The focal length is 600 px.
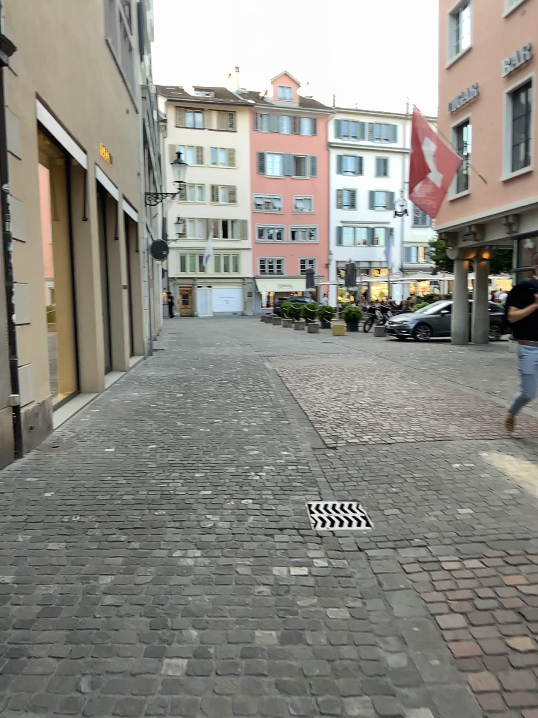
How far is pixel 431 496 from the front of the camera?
408 centimetres

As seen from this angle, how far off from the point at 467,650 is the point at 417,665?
222 mm

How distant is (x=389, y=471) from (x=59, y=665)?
302 centimetres

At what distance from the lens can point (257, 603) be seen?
8.74ft

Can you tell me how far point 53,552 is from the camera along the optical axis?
3.14 m

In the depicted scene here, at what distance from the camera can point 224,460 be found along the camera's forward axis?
496 cm

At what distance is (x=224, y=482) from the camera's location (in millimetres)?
4395

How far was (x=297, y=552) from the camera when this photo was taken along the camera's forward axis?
127 inches

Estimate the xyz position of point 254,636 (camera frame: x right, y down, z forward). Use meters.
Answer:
(-0.05, 1.14, 2.39)

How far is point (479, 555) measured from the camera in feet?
10.3

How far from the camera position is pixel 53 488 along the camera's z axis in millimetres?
4211

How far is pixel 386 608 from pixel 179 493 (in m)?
1.87

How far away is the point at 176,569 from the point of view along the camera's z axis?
2971 millimetres

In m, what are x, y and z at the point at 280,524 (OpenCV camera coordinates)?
(0.07, 1.05, 3.62)

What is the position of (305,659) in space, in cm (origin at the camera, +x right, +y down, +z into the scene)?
(14, 116, 226)
